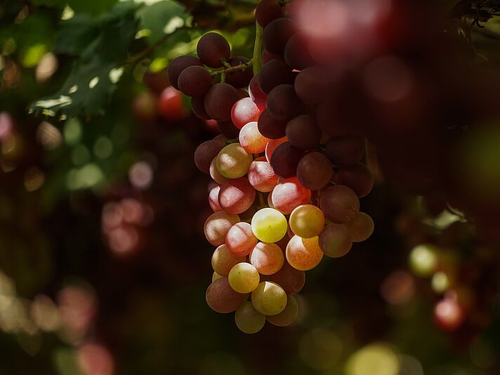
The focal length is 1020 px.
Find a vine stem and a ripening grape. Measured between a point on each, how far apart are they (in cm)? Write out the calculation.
Vine stem: pixel (258, 50), depth ≈ 51.4 cm
Ripening grape: pixel (223, 297), depth ≈ 50.3 cm
Gap across the image ≈ 12.5 cm
Depth gap = 51.4 − 50.3 = 1.1 cm
Distance = √(gap across the image² + depth gap²) = √(12.5² + 1.1²) = 12.5 cm
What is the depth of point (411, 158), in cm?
43.0
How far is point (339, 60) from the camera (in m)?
0.42
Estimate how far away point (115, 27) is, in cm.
68.0
